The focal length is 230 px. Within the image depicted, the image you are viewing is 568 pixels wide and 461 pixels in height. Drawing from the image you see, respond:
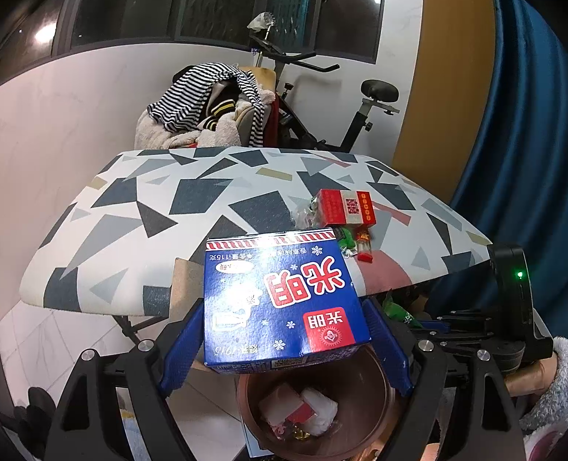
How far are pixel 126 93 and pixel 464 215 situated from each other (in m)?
1.596

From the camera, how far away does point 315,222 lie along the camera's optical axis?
0.335m

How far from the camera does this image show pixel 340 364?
1.357ft

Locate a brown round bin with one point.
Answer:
[378, 431]

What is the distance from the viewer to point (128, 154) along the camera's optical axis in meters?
0.561

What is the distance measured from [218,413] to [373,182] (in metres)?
0.766

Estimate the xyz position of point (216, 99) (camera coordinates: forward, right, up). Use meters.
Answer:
(0.818, -0.286, 0.563)

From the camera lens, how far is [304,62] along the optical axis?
1.189 metres

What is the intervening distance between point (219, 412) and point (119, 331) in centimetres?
45.1

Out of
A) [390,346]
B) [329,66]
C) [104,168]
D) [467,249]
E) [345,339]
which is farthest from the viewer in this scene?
[329,66]

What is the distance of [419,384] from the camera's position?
50 millimetres

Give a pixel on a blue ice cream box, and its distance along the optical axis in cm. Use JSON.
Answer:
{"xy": [283, 299], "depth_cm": 11.4}

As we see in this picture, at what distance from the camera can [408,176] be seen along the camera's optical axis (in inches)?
30.39

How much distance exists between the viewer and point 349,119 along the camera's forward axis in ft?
4.260

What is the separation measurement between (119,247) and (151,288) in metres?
0.104

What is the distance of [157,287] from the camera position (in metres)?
0.223

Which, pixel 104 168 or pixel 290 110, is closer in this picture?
pixel 104 168

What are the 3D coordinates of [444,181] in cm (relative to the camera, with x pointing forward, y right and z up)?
(69.4, 61.6, 19.4)

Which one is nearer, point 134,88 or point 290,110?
point 134,88
